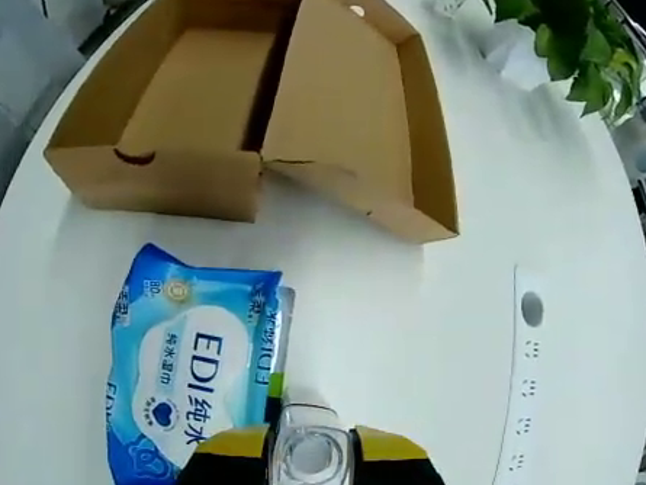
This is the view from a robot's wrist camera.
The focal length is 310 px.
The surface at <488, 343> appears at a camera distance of 253 millimeters.
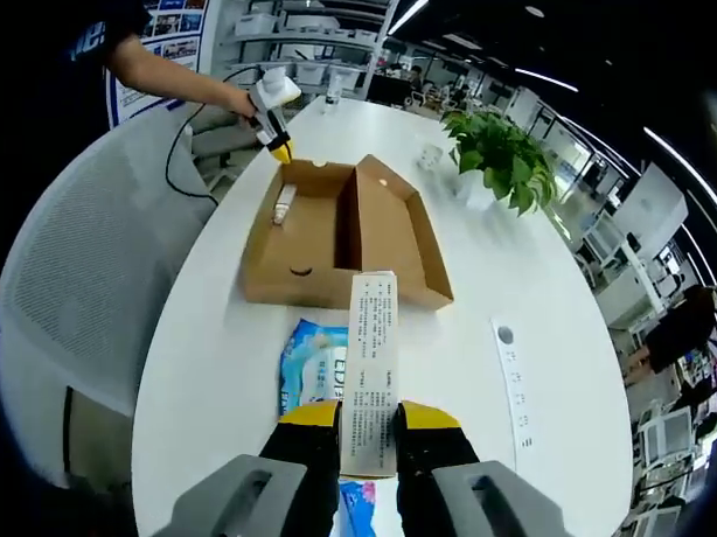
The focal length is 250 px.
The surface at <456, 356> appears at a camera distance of 353 millimeters.
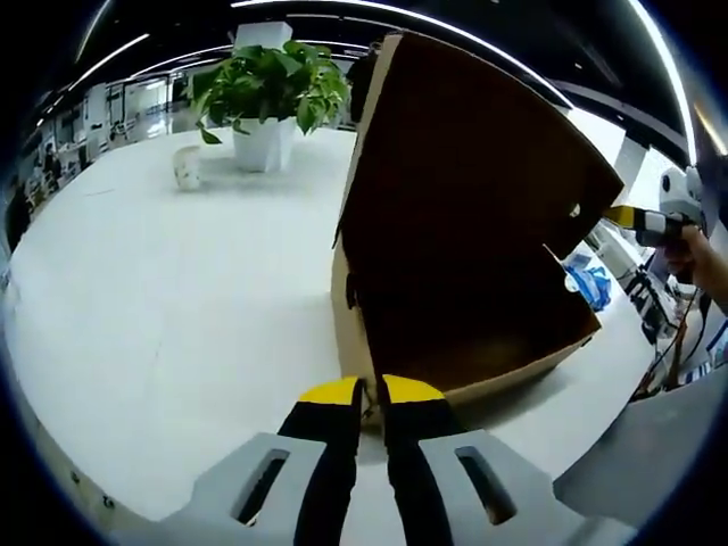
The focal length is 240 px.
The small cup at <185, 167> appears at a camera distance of 334 millimeters.
